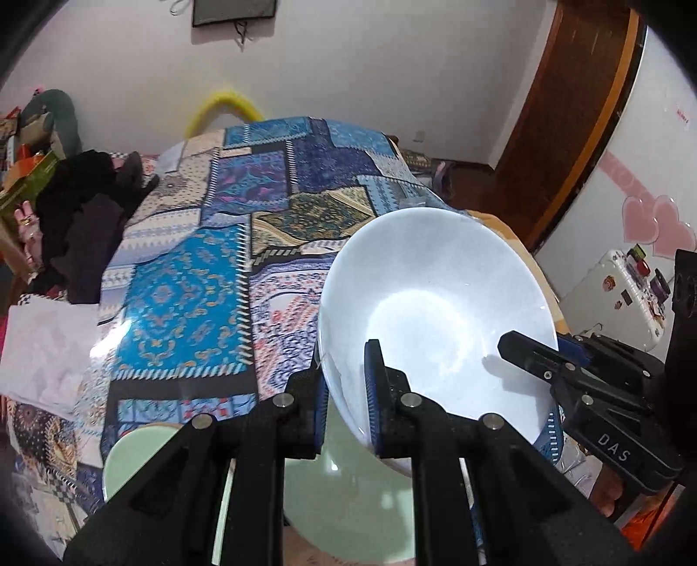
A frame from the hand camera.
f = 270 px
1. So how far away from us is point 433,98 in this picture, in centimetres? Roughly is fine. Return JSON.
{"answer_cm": 135}
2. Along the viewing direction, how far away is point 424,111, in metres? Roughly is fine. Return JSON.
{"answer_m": 1.42}
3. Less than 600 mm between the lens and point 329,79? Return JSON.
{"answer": false}
